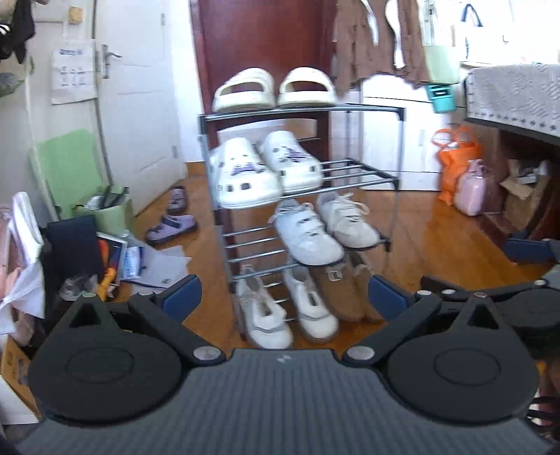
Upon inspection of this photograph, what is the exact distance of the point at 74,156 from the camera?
34.53 inches

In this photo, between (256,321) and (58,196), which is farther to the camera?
(58,196)

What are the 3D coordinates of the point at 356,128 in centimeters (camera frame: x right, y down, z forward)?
(44.8, -59.1, 145.2)

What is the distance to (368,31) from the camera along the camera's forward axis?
1065 mm

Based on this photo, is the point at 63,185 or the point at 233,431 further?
the point at 63,185

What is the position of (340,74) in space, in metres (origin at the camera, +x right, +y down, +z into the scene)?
(0.314, -0.818, 1.207)

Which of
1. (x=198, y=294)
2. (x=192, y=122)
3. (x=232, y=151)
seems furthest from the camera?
(x=192, y=122)

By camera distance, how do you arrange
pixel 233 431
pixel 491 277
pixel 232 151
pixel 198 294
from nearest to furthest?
pixel 233 431, pixel 198 294, pixel 232 151, pixel 491 277

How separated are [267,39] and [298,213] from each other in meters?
0.487

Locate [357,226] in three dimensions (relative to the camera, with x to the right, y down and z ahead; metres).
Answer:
(0.200, -0.003, 0.672)

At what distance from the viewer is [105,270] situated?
0.811 m

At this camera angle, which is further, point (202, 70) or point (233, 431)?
point (202, 70)

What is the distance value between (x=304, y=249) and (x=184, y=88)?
5.537 feet

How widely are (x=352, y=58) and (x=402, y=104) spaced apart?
1.301 ft

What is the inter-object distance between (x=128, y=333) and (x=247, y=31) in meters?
0.738

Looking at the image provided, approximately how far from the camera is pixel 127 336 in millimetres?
62

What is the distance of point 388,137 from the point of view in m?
1.412

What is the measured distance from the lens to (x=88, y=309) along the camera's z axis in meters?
0.077

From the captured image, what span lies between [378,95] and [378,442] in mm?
1588

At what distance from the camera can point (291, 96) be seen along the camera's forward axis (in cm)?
45.1

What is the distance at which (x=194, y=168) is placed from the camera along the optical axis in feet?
6.607

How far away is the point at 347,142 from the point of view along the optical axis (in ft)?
4.855

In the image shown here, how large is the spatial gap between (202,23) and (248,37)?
0.433 feet
